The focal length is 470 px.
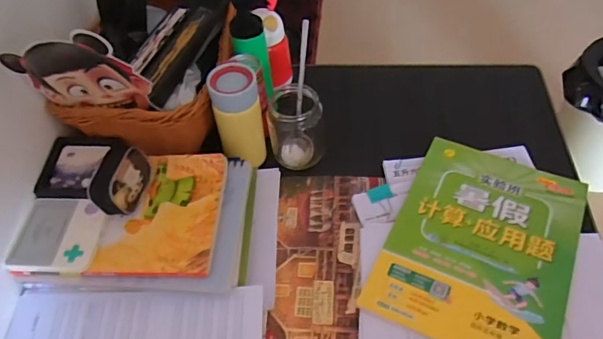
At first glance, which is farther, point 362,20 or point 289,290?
point 362,20

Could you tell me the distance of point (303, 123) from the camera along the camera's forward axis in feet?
2.078

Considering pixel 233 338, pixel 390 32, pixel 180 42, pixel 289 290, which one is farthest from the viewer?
pixel 390 32

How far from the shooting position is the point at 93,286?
55.1 centimetres

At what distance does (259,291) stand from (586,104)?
0.726 meters

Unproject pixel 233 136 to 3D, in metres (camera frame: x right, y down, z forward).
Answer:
(-0.093, -0.045, 0.636)

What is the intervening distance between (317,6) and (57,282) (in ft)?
4.018

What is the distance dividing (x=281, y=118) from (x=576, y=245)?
0.395m

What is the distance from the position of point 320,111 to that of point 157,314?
323 mm

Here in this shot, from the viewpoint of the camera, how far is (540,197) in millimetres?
610

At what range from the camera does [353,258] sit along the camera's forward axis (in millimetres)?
600

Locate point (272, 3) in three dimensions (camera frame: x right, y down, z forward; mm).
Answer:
(-44, -251, 714)

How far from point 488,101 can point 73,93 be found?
0.617 m

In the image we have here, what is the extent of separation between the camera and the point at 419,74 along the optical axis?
0.795 metres

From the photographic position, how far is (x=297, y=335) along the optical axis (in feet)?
1.785

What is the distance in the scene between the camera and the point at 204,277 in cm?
53.3

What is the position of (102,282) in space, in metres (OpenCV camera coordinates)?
(-0.232, 0.131, 0.546)

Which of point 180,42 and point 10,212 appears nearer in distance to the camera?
point 10,212

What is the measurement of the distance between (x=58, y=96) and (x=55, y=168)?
0.094 m

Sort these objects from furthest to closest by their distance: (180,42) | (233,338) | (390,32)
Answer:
(390,32), (180,42), (233,338)

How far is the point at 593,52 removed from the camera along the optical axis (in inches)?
35.85

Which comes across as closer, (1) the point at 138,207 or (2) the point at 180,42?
(1) the point at 138,207

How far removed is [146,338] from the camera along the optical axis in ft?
1.749
